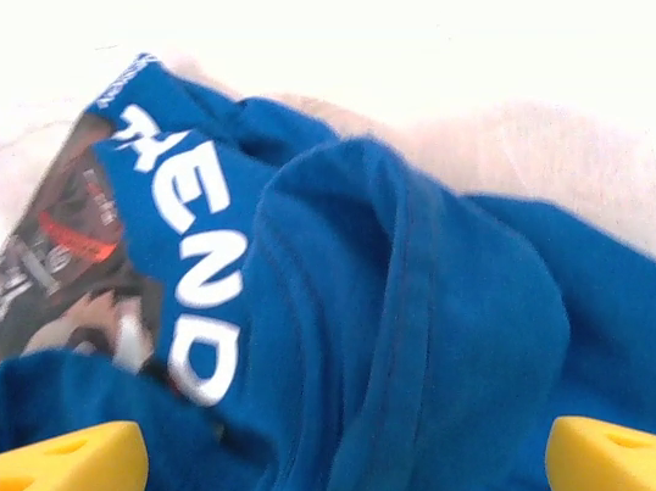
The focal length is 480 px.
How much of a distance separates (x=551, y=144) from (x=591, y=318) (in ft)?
0.219

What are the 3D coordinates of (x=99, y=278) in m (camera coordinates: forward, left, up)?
(0.195, 0.093, -0.013)

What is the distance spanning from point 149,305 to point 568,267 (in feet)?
0.486

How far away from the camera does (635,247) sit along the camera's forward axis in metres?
0.156

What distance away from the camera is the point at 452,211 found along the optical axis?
126mm

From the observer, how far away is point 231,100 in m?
0.222

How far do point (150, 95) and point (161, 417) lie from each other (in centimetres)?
14.6

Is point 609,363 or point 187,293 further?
point 187,293

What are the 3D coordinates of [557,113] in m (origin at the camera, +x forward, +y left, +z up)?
(0.176, -0.085, 0.049)

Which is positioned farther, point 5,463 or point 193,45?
point 193,45

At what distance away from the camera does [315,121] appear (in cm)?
19.8

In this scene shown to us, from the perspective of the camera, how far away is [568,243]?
0.152m

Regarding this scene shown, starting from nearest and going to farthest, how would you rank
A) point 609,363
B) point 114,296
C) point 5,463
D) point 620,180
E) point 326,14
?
point 5,463
point 609,363
point 620,180
point 114,296
point 326,14

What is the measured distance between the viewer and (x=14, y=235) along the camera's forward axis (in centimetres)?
23.0

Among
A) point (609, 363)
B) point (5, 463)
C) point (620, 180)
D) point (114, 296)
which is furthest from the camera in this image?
point (114, 296)

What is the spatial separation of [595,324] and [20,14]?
1.219 ft

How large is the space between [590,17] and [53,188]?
23.8 centimetres

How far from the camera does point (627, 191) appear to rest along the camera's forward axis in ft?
0.530

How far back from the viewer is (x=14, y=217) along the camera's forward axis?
0.901ft

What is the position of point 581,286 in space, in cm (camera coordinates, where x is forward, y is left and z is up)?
(14.7, -7.9, -1.3)

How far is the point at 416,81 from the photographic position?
0.201m

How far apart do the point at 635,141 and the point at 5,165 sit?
32.3cm

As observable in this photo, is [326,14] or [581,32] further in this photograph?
[326,14]
